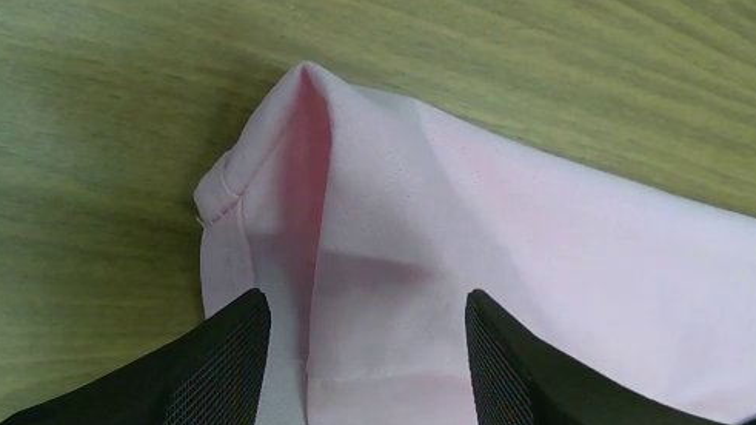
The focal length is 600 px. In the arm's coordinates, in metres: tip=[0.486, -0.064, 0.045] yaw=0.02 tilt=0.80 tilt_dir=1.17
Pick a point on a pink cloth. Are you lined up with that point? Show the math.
Pink cloth: at (365, 205)
Spot straight below the gripper: (334, 272)
Offset right in the picture: about 0.007 m
Offset up in the picture: about 0.020 m
Picture right, in the arm's axes = (cos(yaw), sin(yaw)) = (cos(0.02), sin(0.02)) = (1.000, 0.020)
Picture up, in the arm's axes = (-sin(yaw), cos(yaw)) = (-0.020, 1.000)
Move = offset right * picture right + offset up * picture up = 0.007 * (1.000, 0.020) + 0.020 * (-0.020, 1.000) = (0.007, 0.020) m
Target = tip + move = (0.486, -0.064) + (0.007, 0.020) = (0.493, -0.044) m
Distance to move = sqrt(0.007^2 + 0.020^2) = 0.021 m
Lined up (within 0.02 m)? 0.021 >= 0.02, so no
